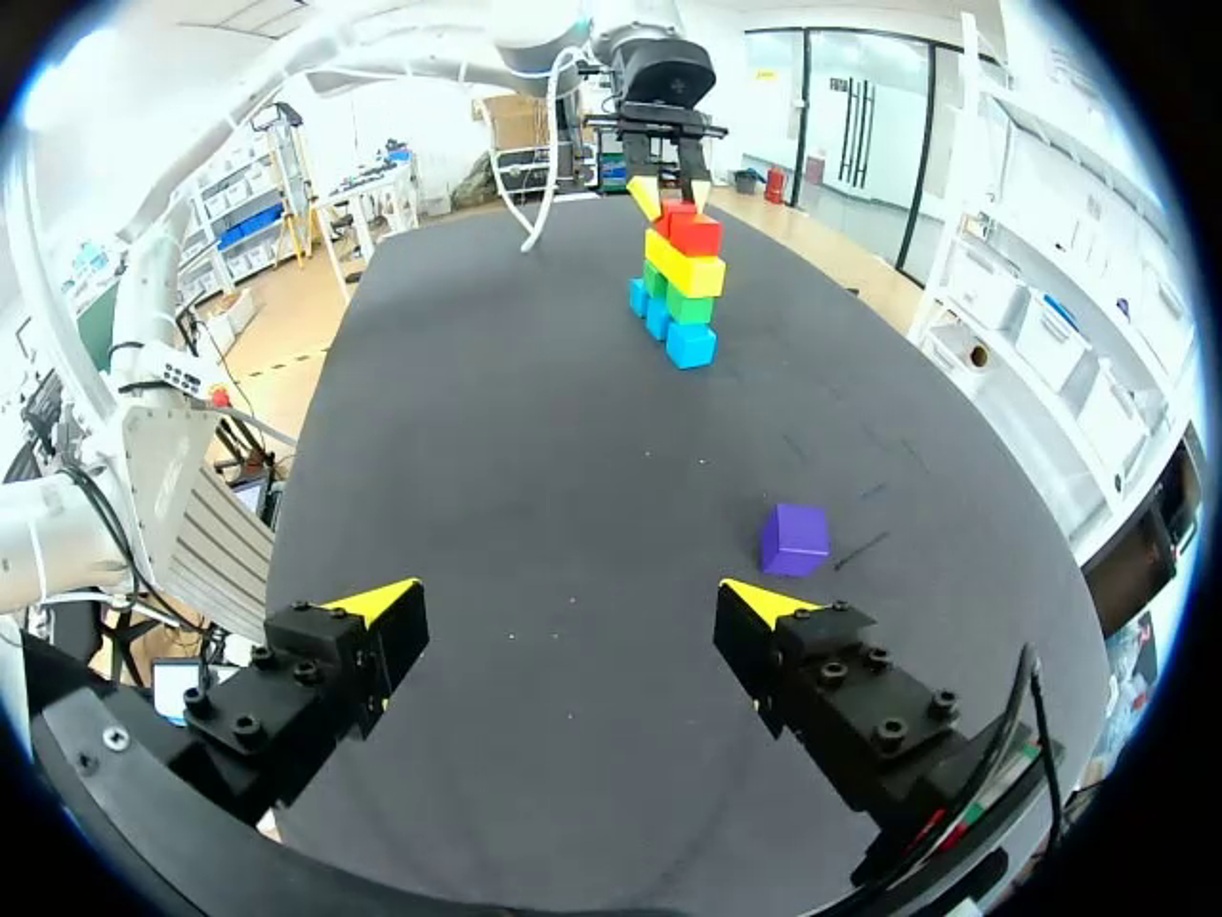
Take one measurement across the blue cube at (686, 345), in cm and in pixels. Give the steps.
Real size: about 4.0 cm
Edges: (667, 345), (715, 345)
Apparent size = 715 - 667 = 48 px
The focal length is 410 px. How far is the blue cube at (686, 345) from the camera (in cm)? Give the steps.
Depth = focal length * real size / apparent size = 410 * 4.0 / 48 = 34.2 cm
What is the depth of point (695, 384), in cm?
31.5
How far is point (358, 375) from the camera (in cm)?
35.0
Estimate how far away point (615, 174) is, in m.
3.19
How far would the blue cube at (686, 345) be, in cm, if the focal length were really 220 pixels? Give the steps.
Depth = focal length * real size / apparent size = 220 * 4.0 / 48 = 18.3 cm
